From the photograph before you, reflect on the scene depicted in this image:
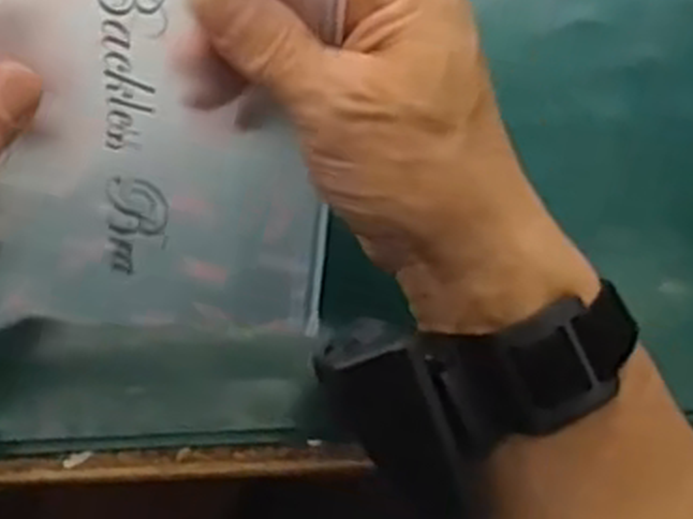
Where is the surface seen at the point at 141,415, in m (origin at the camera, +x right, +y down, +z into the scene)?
(-0.081, 0.061, 0.413)

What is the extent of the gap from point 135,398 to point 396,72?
6.81 inches

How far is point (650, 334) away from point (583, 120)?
0.301ft

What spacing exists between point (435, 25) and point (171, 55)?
86 mm

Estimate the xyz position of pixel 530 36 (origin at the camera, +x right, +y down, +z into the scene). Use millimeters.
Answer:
(77, -95, 469)

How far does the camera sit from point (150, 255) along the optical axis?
0.400 meters

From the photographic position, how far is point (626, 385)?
348mm

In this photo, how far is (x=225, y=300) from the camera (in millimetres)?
416

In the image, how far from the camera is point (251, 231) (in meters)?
0.398

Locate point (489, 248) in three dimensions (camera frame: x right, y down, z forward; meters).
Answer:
(0.043, -0.004, 0.337)

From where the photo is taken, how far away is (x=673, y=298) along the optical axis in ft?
1.483

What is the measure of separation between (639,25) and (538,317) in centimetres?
18.4

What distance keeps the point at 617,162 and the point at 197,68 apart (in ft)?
0.638

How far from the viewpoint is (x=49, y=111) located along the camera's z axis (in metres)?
0.349

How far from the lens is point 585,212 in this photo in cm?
45.6

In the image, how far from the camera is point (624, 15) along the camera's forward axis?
46.9 cm

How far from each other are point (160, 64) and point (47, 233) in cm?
8.5

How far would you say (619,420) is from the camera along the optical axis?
0.343 meters
